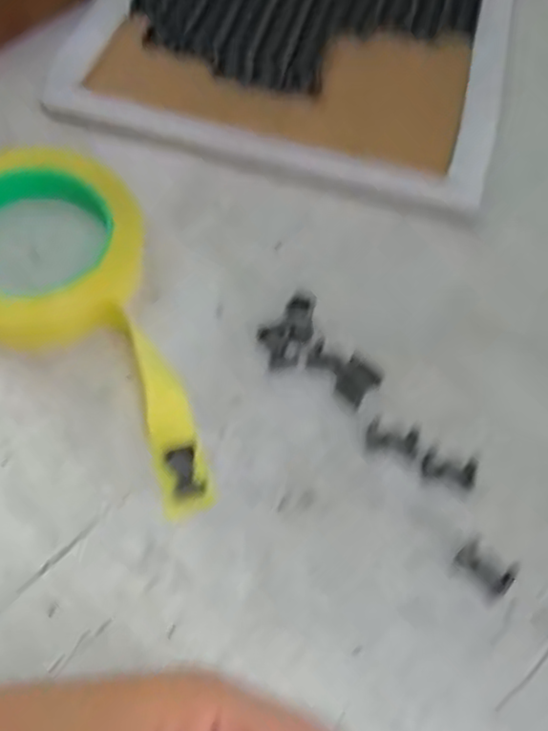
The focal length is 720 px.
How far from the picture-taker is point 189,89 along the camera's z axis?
16.85 inches

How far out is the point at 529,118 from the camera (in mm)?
431

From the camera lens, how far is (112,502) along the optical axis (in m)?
0.309

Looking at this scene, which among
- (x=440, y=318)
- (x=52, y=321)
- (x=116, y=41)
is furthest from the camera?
(x=116, y=41)

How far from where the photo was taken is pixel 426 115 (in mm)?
435

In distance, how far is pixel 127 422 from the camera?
324mm

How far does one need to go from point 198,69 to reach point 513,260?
0.220 m

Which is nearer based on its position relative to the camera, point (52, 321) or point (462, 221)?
point (52, 321)

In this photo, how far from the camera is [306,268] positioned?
380 mm

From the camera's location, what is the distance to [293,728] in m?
0.209

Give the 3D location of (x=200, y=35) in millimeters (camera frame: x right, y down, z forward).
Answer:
(-46, -207, 441)

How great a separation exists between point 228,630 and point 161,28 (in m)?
0.351

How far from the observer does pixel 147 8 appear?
448mm

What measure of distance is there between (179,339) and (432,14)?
29.7 centimetres

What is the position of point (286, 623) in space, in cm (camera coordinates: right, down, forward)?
(0.5, 10.1, 29.2)

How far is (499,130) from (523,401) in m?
0.173

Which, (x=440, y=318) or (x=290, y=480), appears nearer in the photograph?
(x=290, y=480)

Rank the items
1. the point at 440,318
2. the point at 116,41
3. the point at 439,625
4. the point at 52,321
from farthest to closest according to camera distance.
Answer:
the point at 116,41
the point at 440,318
the point at 52,321
the point at 439,625

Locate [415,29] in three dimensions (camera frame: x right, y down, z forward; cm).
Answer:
(9.4, -22.3, 47.0)

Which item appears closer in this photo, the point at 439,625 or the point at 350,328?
the point at 439,625

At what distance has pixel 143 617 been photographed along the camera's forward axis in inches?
11.38

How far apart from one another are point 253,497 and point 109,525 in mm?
62

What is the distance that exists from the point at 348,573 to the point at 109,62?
1.071 ft
